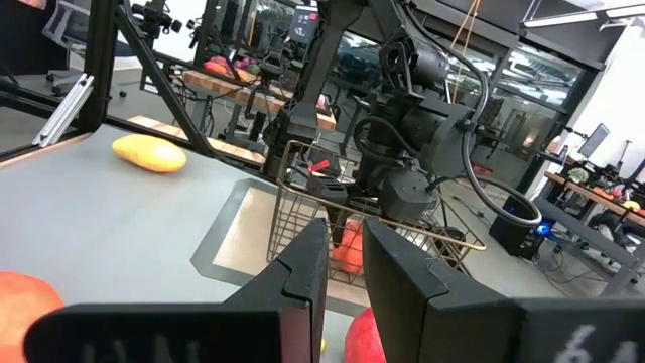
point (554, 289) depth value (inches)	105.9
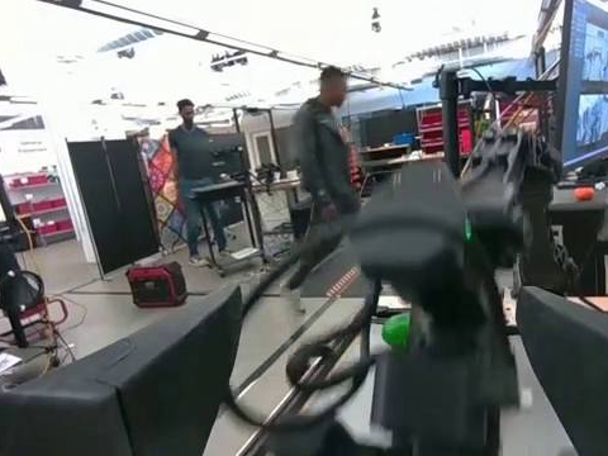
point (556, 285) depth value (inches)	24.9
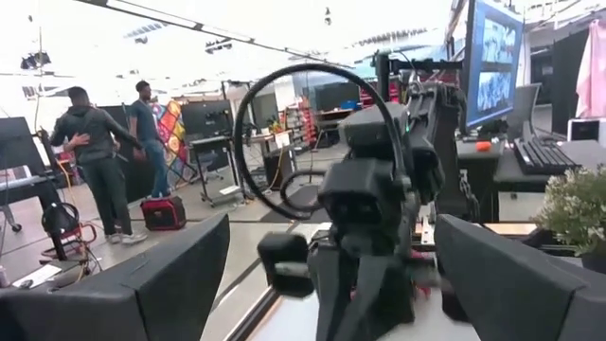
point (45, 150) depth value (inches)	113.8
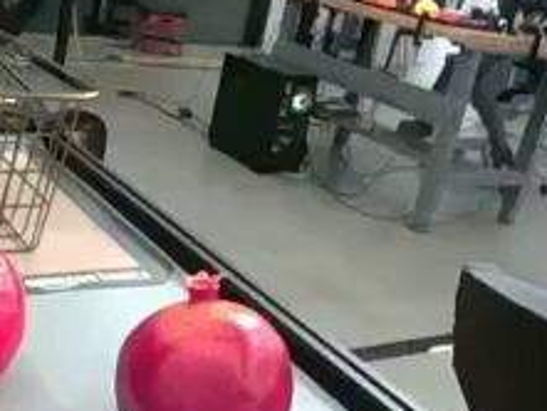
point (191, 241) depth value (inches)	23.4
